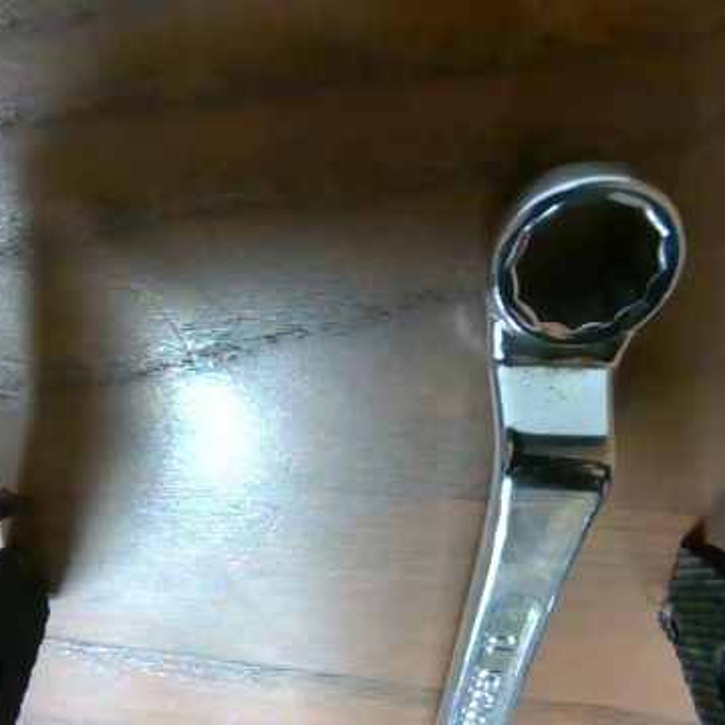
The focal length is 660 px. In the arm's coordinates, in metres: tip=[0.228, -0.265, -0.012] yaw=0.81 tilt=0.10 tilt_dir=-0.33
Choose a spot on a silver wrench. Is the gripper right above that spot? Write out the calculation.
Silver wrench: at (587, 260)
Where the gripper would land: (348, 585)
Error right in the picture ≈ 0.023 m
Error up in the picture ≈ 0.054 m
Picture right, in the arm's axes = (cos(yaw), sin(yaw)) = (cos(0.81), sin(0.81)) = (0.689, 0.724)
Picture up, in the arm's axes = (-sin(yaw), cos(yaw)) = (-0.724, 0.689)
Move = error right × picture right + error up × picture up = 0.023 × (0.689, 0.724) + 0.054 × (-0.724, 0.689) = (-0.023, 0.054) m
New position = tip + move = (0.228, -0.265) + (-0.023, 0.054) = (0.205, -0.211) m
Distance to move = √((-0.023)² + 0.054²) = 0.059 m
Lined up (within 0.02 m)? 0.059 ≥ 0.02, so no
